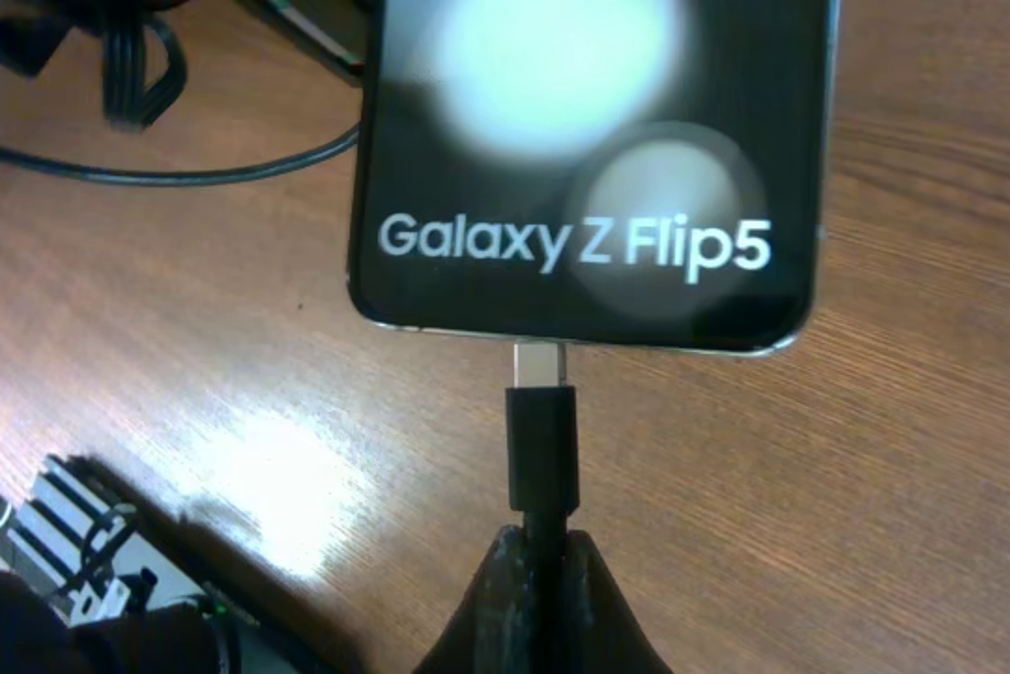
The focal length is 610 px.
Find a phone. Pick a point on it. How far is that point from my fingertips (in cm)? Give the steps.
Where the fingertips would meet: at (552, 558), depth ≈ 9.5 cm
Phone: at (590, 175), depth ≈ 8.6 cm
Ahead = object depth − fingertip depth = 8.6 − 9.5 = -0.9 cm
Right of the fingertips ≈ 0.5 cm
Down from the fingertips ≈ -5.8 cm
Distance = √(ahead² + right² + down²) = √((-0.9)² + 0.5² + (-5.8)²) = 5.9 cm
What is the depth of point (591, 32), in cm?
8.8
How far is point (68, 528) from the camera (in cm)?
38.4
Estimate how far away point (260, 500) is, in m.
0.363
